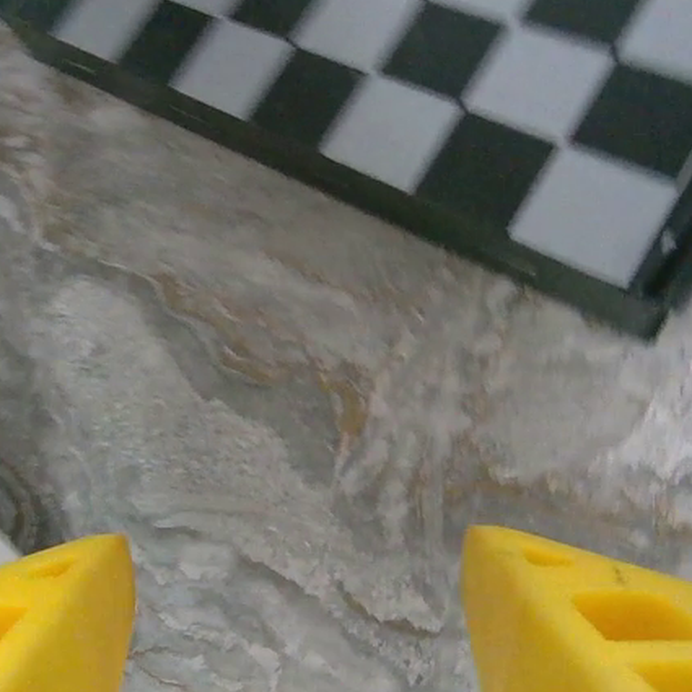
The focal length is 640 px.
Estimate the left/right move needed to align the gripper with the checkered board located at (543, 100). 0.092 m right
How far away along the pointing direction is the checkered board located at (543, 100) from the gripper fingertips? approximately 0.174 m
